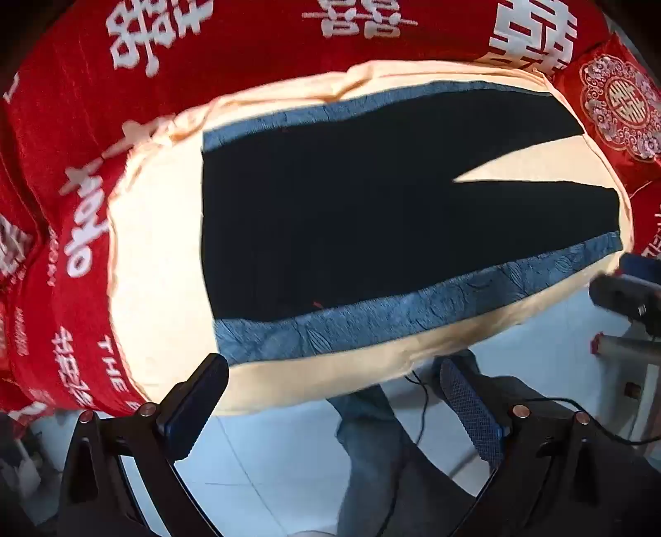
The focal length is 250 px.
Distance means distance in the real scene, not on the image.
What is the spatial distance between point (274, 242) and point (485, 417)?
0.264 m

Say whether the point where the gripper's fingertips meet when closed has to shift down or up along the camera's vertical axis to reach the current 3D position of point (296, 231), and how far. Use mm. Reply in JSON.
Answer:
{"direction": "up", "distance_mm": 91}

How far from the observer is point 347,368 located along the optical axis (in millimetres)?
293

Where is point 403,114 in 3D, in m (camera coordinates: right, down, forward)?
(0.108, -0.253, 0.317)

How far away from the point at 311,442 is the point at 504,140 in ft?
3.196

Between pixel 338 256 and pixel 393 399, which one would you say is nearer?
pixel 338 256

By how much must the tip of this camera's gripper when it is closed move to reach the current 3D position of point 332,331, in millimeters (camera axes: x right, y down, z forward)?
(0, 20, 145)

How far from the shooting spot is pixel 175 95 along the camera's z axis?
0.933 ft

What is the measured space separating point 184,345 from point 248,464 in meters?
0.773

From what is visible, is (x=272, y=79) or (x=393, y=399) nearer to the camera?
(x=272, y=79)

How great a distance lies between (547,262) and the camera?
0.899ft

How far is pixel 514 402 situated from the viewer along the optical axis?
0.064 meters

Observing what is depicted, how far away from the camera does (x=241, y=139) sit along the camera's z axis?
31.5 cm

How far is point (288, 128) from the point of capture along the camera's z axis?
12.62 inches

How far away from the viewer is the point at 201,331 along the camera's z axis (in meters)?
0.290

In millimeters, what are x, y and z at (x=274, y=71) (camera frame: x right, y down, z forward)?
(-99, -358, 316)

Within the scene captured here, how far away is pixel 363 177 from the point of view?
11.77 inches

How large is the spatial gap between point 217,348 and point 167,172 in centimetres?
29.5

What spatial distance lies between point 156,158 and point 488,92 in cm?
62.2

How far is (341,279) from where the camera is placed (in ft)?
0.918

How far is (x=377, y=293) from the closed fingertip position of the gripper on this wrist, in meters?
0.159

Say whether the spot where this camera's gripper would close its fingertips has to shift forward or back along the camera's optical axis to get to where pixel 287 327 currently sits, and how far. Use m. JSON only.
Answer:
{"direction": "forward", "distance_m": 0.143}

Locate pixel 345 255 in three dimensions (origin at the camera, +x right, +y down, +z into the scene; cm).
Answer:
(1.5, -2.9, 28.3)

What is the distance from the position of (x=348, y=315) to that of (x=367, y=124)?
274 millimetres
